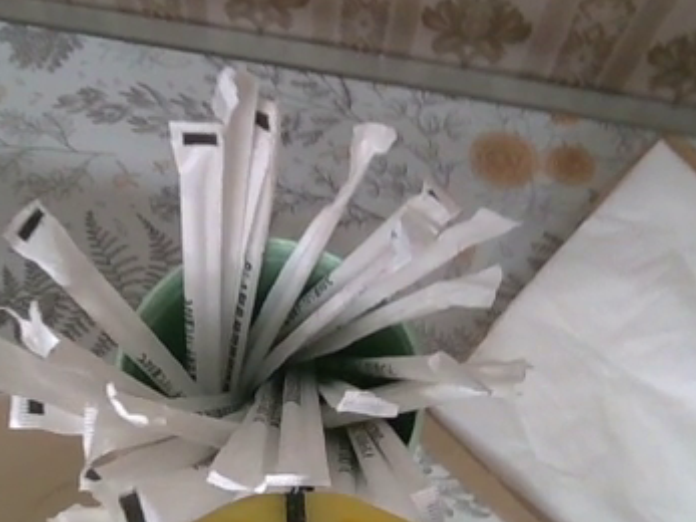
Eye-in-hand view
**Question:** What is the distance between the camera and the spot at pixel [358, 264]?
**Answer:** That's 260 millimeters.

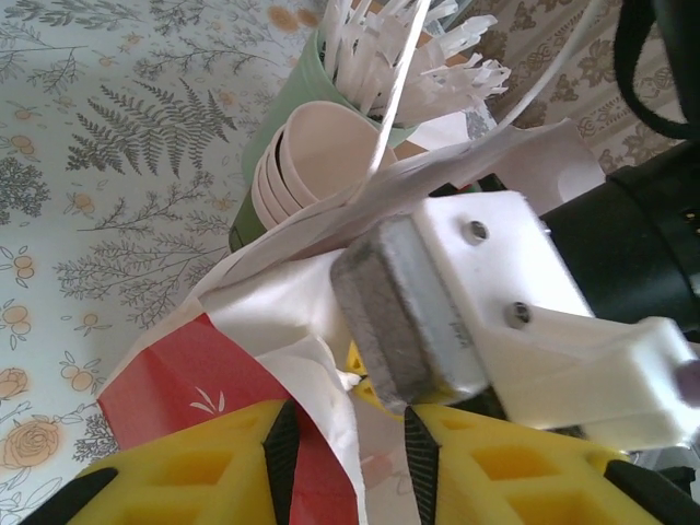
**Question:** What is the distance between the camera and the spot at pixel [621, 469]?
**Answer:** That's 61 millimeters.

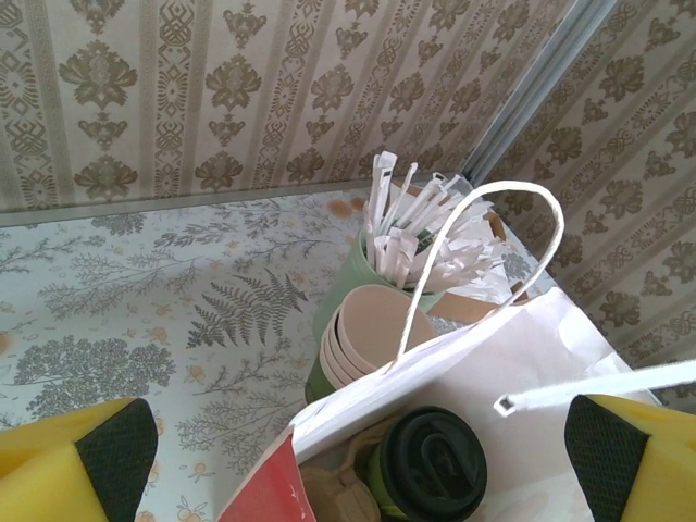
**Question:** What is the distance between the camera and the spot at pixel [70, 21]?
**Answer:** That's 380 millimeters.

